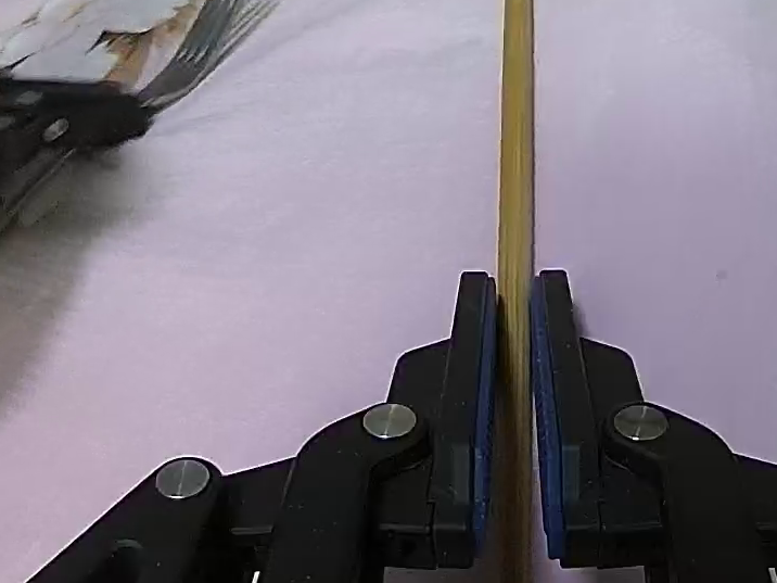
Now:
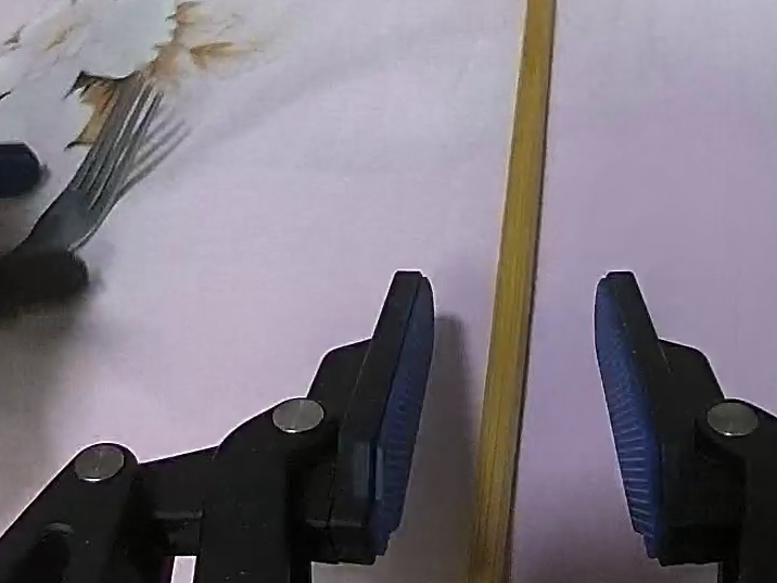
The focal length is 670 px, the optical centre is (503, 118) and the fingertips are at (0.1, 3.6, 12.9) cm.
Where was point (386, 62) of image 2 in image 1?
[378, 1]
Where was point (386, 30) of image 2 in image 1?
out of view
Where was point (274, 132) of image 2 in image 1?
[285, 57]
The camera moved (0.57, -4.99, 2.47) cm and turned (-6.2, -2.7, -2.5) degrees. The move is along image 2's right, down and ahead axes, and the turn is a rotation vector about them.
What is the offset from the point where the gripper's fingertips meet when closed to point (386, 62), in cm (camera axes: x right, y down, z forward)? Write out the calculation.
Match in image 1: (378, 1)
Lens distortion: small
Without the rotation = (378, 1) rotated by (6.2, 2.7, 2.5) degrees = (415, -79)
Shift in y = -79 − 62 = -141 px
Pixels from centre = -79 − 118 = -197 px
Depth = (focal length × move down − pixels from centre × move ahead) ÷ shift = (670 × (-4.99) − (-197) × 2.47) ÷ (-141) = (-3343.3 − (-486.59)) ÷ (-141) = -2856.71 ÷ (-141) = 20.3 cm
Right of the camera = (x − centre x) × depth ÷ focal length = (386 − 503) × 20.3 ÷ 670 = -3.5 cm
Down from the camera = (y − centre y) × depth ÷ focal length = (62 − 118) × 20.3 ÷ 670 = -1.7 cm
Offset = (right, down, depth) − fingertips = (-3.5, -1.7, 20.3) − (0.1, 3.6, 12.9) = (-3.6, -5.3, 7.4) cm
Between the fingers? no
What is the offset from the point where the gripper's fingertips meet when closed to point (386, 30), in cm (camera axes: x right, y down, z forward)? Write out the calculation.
Match in image 1: out of view, so can't triangulate
Estimated depth ≈ 20.8 cm
Right of the camera = (x − centre x) × depth ÷ focal length = (386 − 503) × 20.8 ÷ 670 = -3.6 cm
Down from the camera = (y − centre y) × depth ÷ focal length = (30 − 118) × 20.8 ÷ 670 = -2.7 cm
Offset = (right, down, depth) − fingertips = (-3.6, -2.7, 20.8) − (0.1, 3.6, 12.9) = (-3.7, -6.3, 7.9) cm
Between the fingers? no
